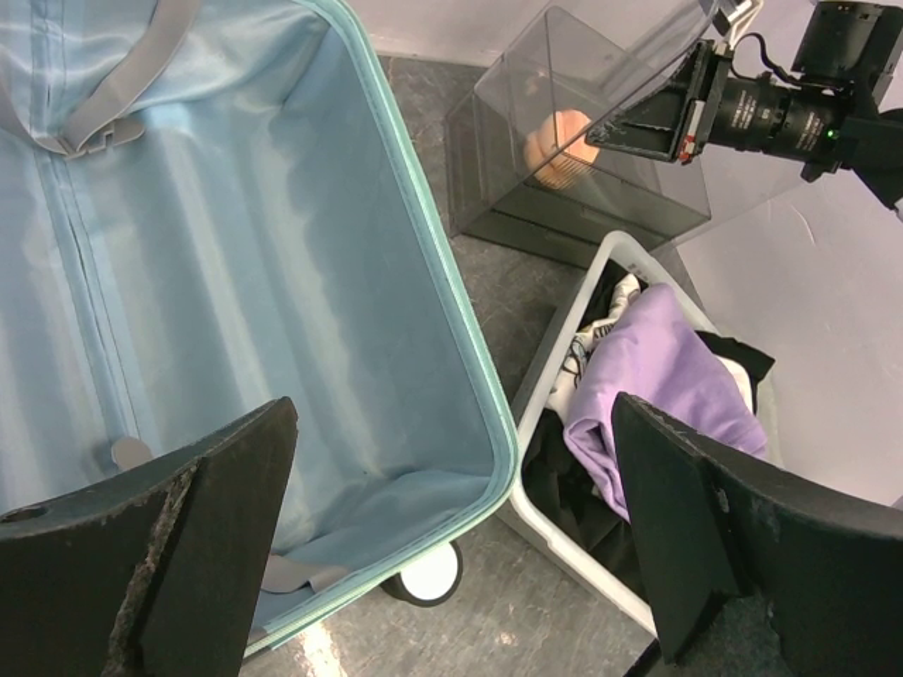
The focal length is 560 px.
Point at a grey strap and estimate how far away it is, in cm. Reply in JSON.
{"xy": [95, 127], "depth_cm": 37.9}
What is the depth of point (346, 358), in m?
0.447
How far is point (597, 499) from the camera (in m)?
0.439
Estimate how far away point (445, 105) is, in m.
0.647
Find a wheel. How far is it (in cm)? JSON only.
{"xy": [428, 581], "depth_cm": 39.6}
